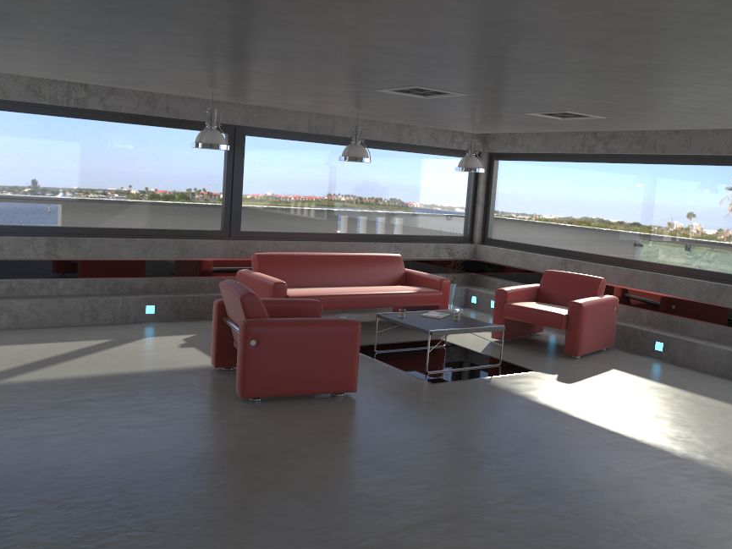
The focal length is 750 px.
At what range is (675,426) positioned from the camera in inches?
247

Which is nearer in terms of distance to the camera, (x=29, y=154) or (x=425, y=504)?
(x=425, y=504)

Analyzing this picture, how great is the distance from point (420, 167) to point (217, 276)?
12.1ft

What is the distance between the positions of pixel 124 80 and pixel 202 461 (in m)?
3.98

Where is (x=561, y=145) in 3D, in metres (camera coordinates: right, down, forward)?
(2.79, -1.84, 10.65)

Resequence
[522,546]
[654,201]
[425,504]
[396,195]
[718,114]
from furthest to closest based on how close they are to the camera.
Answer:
1. [396,195]
2. [654,201]
3. [718,114]
4. [425,504]
5. [522,546]

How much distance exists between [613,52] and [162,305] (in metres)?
6.55

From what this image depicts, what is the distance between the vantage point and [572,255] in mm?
10682

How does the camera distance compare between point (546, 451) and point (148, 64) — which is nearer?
point (546, 451)

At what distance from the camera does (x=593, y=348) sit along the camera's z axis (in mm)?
8826

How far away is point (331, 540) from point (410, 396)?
2.82 m

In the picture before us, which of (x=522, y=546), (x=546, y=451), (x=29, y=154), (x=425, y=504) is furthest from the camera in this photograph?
(x=29, y=154)

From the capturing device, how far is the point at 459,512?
171 inches

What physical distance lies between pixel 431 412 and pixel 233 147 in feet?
16.5

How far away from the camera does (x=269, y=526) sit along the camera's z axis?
158 inches

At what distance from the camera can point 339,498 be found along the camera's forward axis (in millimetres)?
4427

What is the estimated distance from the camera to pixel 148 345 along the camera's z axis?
7858 millimetres

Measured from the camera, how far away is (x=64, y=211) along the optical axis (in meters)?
8.78

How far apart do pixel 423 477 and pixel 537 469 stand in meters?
0.84

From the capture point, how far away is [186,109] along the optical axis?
9251 mm

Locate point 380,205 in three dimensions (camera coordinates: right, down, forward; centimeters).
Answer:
(22, -104, 1122)

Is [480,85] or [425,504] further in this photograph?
[480,85]

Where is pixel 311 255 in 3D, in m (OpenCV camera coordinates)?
(-0.70, -0.24, 9.65)
